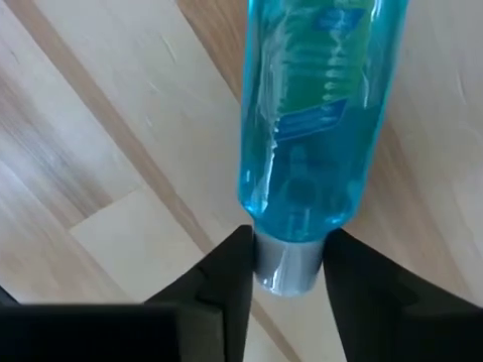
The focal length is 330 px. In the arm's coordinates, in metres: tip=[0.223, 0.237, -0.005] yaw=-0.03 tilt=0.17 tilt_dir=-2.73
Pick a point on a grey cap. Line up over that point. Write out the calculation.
Grey cap: pixel (289, 260)
Where the gripper would land: (289, 238)
Gap right in the picture ≈ 0.002 m
Gap up in the picture ≈ 0.005 m, after correcting for the viewing angle (in raw pixels, the point is below the landing spot)
Picture right, in the arm's axes = (cos(yaw), sin(yaw)) = (cos(-0.03), sin(-0.03)) = (1.000, -0.030)
Picture up, in the arm's axes = (-sin(yaw), cos(yaw)) = (0.030, 1.000)
Move = gap right × picture right + gap up × picture up = 0.002 × (1.000, -0.030) + 0.005 × (0.030, 1.000) = (0.002, 0.005) m
Target = tip + move = (0.223, 0.237) + (0.002, 0.005) = (0.225, 0.242) m
Length of the move = √(0.002² + 0.005²) = 0.005 m
Lined up before the move (within 0.02 m)? 0.005 < 0.02, so yes
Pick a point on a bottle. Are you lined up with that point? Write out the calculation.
Bottle: pixel (321, 41)
Where the gripper would land: (289, 238)
Gap right in the picture ≈ 0.005 m
Gap up in the picture ≈ 0.060 m
Picture right, in the arm's axes = (cos(yaw), sin(yaw)) = (cos(-0.03), sin(-0.03)) = (1.000, -0.030)
Picture up, in the arm's axes = (-sin(yaw), cos(yaw)) = (0.030, 1.000)
Move = gap right × picture right + gap up × picture up = 0.005 × (1.000, -0.030) + 0.060 × (0.030, 1.000) = (0.007, 0.060) m
Target = tip + move = (0.223, 0.237) + (0.007, 0.060) = (0.230, 0.297) m
Length of the move = √(0.007² + 0.060²) = 0.060 m
Lined up (within 0.02 m)? 0.060 ≥ 0.02, so no
